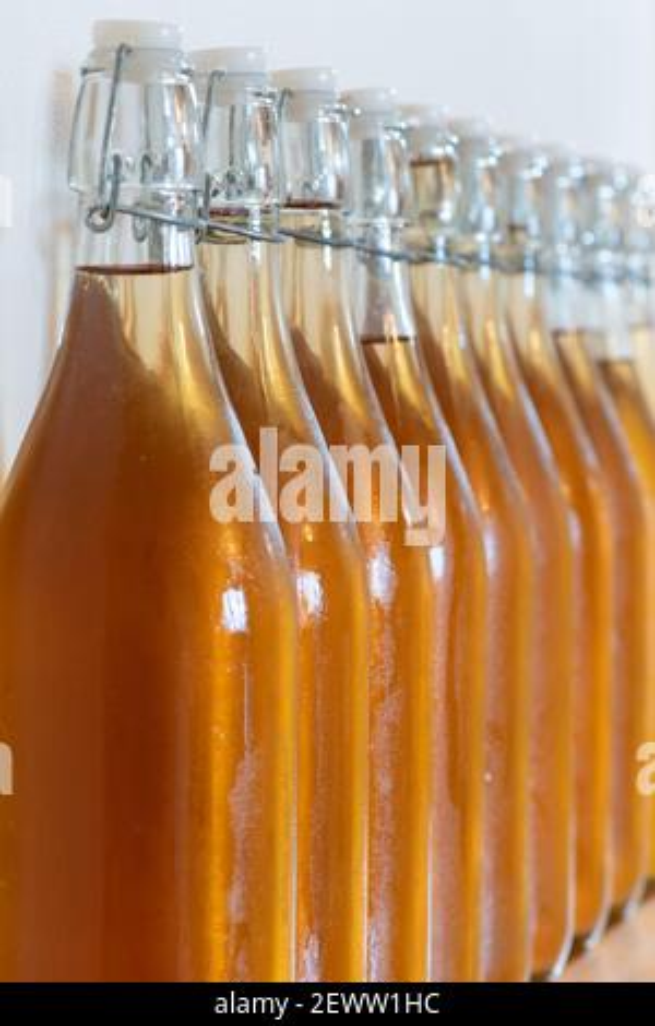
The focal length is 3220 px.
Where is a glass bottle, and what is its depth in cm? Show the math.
Location: (308, 533)
Opposite edges: (230, 49), (361, 979)
Size in the image = sqrt((361 - 230)^2 + (979 - 49)^2) = 939 px
True size: about 29.5 cm
Depth = focal length * true size / size in the image = 3220 * 29.5 / 939 = 101.2 cm
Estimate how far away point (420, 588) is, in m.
1.07
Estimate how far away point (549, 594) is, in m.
1.23
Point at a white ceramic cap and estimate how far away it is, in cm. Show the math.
Location: (136, 36)
Opposite edges: (94, 33), (180, 36)
Size in the image = sqrt((180 - 94)^2 + (36 - 33)^2) = 86 px
True size: about 2.5 cm
Depth = focal length * true size / size in the image = 3220 * 2.5 / 86 = 93.6 cm
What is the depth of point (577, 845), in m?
1.29
